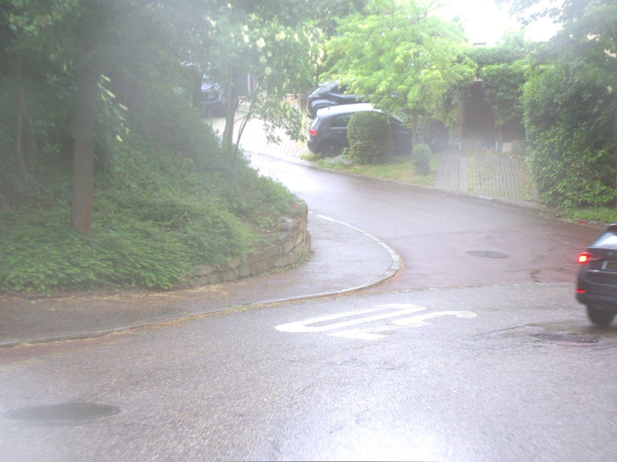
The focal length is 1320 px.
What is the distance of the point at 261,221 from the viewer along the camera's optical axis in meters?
22.5

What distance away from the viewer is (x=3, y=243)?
16.9m

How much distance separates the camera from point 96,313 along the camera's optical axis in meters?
15.5

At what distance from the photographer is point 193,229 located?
19687 mm

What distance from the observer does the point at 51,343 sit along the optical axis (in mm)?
13209

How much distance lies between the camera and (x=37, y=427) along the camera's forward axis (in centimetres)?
880

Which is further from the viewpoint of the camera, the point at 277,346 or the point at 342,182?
the point at 342,182

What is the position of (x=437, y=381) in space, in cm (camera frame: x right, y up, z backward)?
(111, -129, -1139)

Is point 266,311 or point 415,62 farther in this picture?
point 415,62

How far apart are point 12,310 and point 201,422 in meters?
6.60

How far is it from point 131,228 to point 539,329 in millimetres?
5645

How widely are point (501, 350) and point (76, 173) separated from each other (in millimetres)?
8669

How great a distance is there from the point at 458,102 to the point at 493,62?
180cm

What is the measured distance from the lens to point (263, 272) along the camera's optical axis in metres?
20.5

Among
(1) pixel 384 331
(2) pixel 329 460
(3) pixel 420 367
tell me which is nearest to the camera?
(2) pixel 329 460

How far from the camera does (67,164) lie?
20.6m

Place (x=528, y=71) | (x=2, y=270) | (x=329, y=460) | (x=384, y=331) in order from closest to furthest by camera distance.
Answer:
(x=329, y=460), (x=384, y=331), (x=2, y=270), (x=528, y=71)

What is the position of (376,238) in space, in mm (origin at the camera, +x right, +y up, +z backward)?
(1370, -145, -26692)

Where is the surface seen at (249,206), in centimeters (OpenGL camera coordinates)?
(-101, 42, -2256)

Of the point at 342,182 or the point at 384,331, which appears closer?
the point at 384,331

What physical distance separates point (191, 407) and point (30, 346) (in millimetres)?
3759

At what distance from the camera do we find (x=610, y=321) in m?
17.1

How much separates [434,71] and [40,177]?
1889cm
